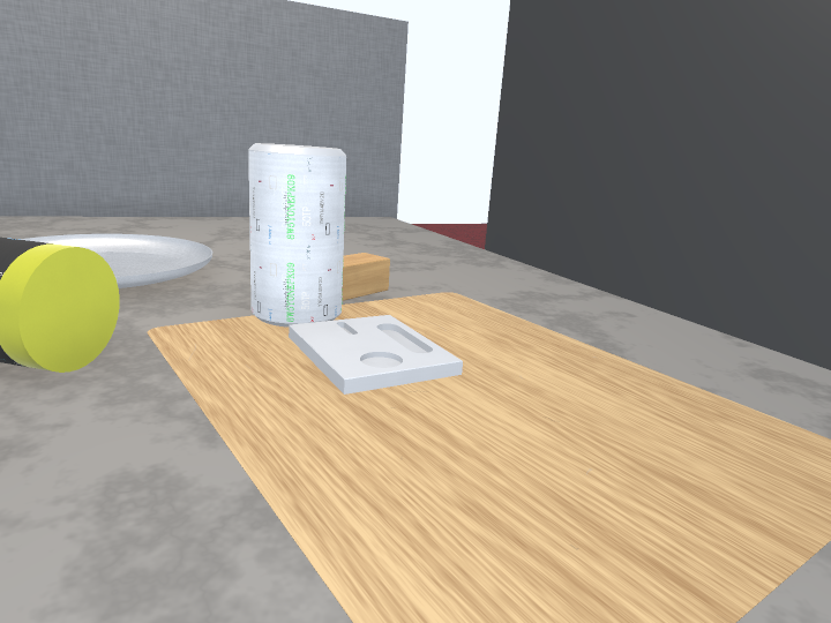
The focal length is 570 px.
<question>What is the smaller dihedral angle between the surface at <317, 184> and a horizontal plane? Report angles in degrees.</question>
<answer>90</answer>
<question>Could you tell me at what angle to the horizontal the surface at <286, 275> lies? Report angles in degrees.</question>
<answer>90</answer>
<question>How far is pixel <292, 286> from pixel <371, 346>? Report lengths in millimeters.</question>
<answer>79</answer>
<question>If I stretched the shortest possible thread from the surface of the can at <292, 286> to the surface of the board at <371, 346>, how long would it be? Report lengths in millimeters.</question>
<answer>12</answer>
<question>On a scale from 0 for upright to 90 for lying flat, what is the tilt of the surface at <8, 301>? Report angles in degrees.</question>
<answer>20</answer>
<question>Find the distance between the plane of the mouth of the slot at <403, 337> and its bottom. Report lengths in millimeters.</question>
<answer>5</answer>
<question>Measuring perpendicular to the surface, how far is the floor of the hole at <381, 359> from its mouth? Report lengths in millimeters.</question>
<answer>3</answer>
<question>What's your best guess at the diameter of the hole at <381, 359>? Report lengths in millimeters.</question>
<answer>25</answer>
